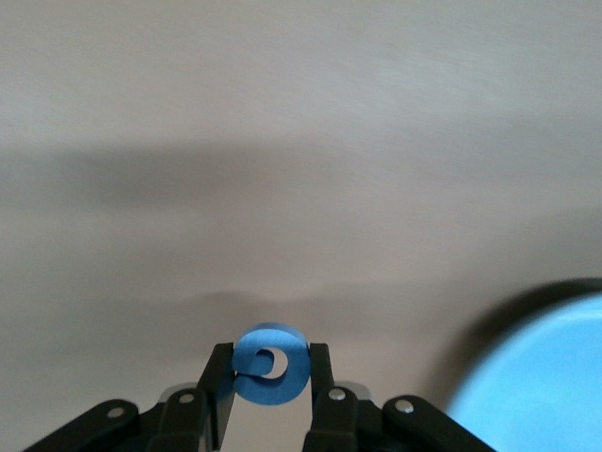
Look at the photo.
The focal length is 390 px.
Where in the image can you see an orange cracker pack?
not in frame
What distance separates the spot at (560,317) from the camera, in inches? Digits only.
7.8
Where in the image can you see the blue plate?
(550,383)
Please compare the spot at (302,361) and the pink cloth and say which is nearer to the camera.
no pink cloth visible
